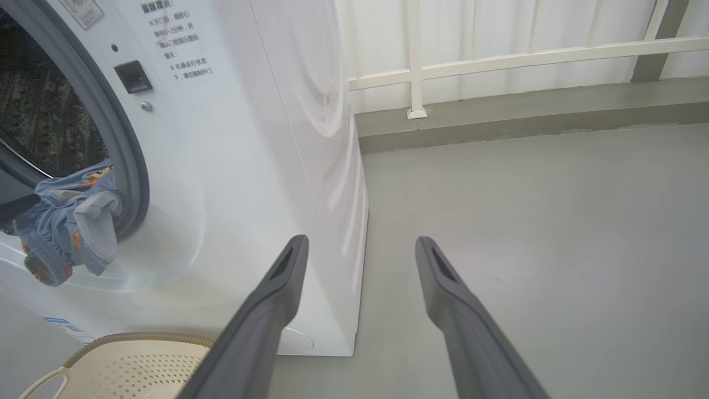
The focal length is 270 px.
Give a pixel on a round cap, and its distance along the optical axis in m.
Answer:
(296, 341), 0.414 m

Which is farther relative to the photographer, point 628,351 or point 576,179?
point 576,179

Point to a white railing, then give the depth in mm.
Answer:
[498,59], 922 mm

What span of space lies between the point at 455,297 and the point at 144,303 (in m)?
0.459

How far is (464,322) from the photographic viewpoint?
0.228ft

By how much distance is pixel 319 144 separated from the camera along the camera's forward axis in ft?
1.095

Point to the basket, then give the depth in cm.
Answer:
(128,366), 44.4 cm

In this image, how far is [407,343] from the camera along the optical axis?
0.461 meters

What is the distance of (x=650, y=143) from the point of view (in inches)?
29.63

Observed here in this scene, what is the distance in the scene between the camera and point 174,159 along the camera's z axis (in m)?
0.243

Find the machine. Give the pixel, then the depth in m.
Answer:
(237, 165), 0.220 m

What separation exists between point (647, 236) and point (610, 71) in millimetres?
832

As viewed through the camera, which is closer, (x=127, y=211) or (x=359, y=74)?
(x=127, y=211)

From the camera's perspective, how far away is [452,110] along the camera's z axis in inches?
40.95

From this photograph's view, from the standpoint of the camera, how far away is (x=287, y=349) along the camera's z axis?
438 millimetres

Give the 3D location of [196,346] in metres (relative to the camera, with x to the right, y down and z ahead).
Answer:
(-0.229, 0.179, 0.395)

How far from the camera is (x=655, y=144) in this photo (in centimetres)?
74.3

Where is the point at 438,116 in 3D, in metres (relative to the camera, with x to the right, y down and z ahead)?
(0.315, -0.393, 1.014)

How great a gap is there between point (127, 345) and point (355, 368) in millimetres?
361

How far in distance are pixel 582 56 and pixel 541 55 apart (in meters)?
0.139

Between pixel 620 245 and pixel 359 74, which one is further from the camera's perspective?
pixel 359 74
